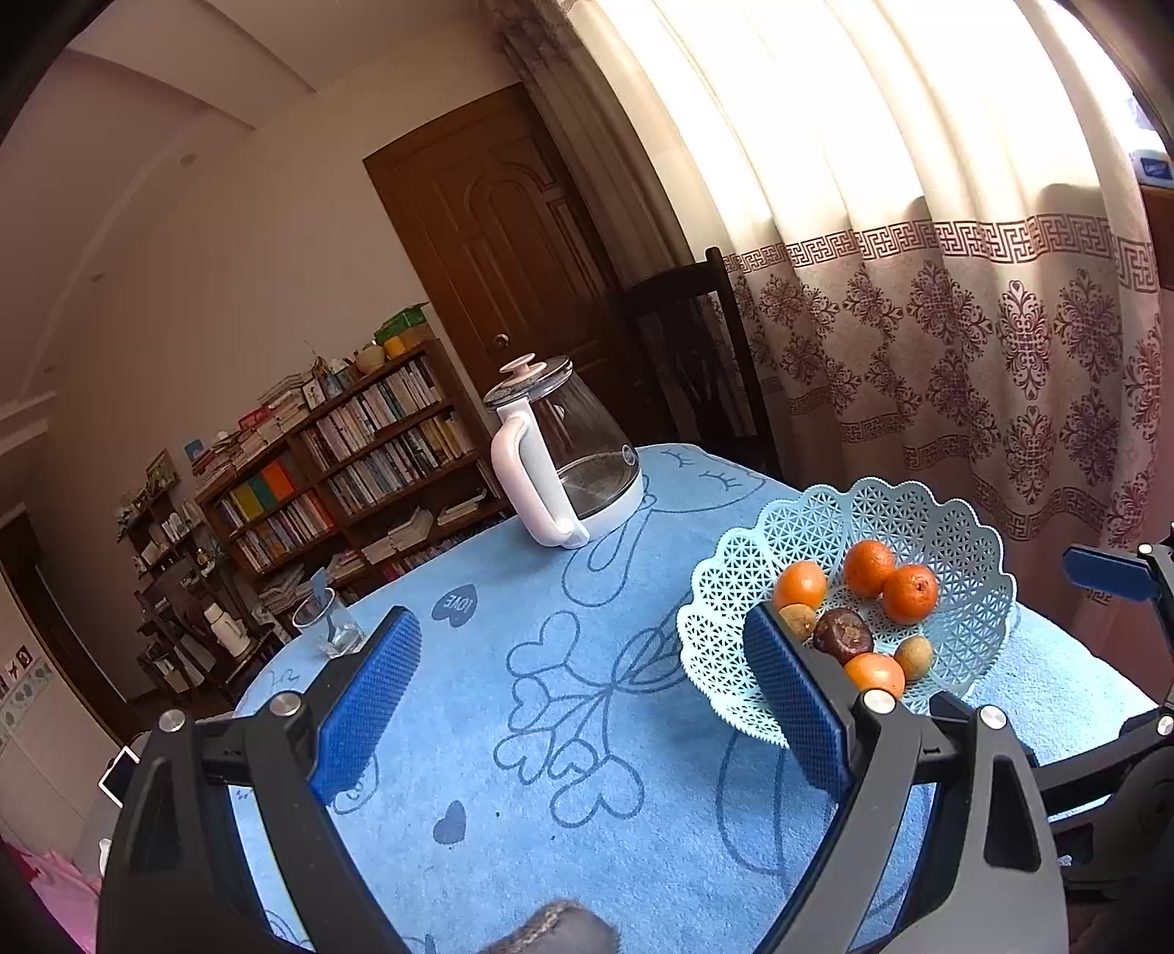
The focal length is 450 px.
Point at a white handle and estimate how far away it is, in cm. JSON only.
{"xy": [552, 531], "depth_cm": 44.3}
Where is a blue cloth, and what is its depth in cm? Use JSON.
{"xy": [552, 756], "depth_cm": 27.1}
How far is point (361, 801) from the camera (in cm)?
27.6
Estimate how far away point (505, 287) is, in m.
1.88
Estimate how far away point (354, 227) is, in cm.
166.9
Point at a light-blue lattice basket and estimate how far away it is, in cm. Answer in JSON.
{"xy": [927, 531], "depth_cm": 24.8}
